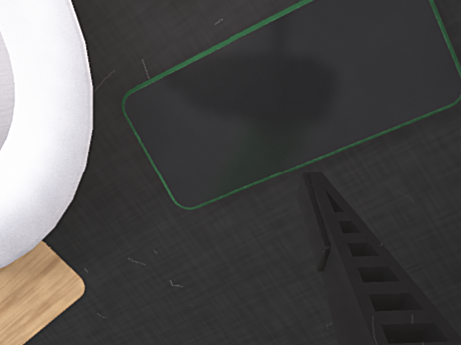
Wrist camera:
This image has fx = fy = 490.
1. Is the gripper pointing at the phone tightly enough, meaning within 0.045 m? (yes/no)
No
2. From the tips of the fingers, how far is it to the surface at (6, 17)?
0.161 m
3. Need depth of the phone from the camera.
0.242 m
